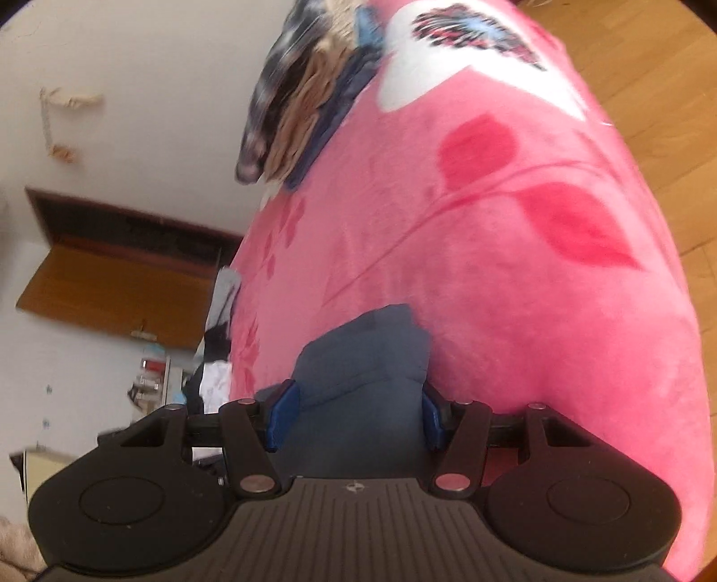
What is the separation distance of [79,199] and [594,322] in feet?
7.811

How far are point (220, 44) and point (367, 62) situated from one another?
1.036 meters

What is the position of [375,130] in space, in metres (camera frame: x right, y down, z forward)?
(0.015, -0.132, 0.227)

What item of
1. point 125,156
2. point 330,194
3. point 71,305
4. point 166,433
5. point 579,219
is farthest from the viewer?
point 71,305

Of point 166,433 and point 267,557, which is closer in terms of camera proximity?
point 267,557

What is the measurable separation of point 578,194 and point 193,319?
241.7cm

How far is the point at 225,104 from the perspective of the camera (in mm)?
1109

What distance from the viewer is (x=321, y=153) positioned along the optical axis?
13.57 inches

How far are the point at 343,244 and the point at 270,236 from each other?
0.298m

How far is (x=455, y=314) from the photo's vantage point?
0.413 ft

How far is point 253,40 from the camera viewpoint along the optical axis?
2.803 feet

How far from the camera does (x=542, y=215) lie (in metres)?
0.109

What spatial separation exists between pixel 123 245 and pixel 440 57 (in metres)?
2.930

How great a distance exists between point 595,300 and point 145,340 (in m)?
2.384

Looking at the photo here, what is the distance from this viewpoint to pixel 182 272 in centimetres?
248.3

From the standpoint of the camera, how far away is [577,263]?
0.096 meters

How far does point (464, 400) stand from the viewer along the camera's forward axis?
4.58 inches

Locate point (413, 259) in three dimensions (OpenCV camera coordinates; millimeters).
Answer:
(28, -23, 158)

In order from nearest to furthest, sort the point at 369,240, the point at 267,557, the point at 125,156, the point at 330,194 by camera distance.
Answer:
the point at 267,557, the point at 369,240, the point at 330,194, the point at 125,156

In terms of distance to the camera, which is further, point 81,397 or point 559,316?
point 81,397

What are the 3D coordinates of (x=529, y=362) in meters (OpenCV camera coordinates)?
(0.057, 0.018, 0.099)

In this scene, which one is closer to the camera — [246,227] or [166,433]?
[166,433]

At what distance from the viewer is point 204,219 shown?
1859 millimetres
